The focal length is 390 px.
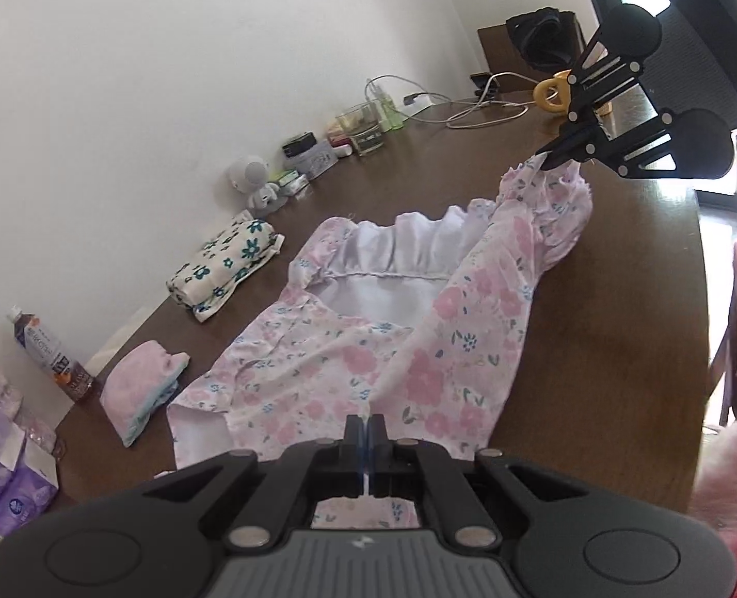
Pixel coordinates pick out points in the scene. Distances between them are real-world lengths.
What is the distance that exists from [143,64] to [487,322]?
0.808 m

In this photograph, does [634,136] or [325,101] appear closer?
[634,136]

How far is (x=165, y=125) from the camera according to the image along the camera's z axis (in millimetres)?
642

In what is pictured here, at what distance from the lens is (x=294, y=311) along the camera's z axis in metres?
0.399

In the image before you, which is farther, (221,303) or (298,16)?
(298,16)

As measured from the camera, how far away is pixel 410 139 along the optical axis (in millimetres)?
776

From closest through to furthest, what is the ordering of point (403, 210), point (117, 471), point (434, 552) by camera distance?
point (434, 552) < point (117, 471) < point (403, 210)

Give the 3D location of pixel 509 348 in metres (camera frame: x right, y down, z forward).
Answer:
(0.087, 0.029, 0.224)

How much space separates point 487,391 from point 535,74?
1.339 m

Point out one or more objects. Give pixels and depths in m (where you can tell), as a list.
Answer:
- cables (469, 114)
- glass tumbler (361, 126)
- brown desk (622, 296): 0.244 m
- pink floral dress (343, 353): 0.310 m
- bottle (49, 354): 0.469 m
- black mesh chair (700, 64)

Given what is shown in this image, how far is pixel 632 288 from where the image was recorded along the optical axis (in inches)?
9.61

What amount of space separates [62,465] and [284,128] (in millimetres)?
832

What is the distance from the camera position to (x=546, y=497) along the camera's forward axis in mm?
71

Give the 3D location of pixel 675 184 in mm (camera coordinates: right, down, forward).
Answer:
(341, -138, 312)

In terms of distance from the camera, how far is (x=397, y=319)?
327 millimetres

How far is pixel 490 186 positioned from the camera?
0.464m

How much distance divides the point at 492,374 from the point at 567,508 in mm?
160

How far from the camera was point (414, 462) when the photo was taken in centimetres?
9.6
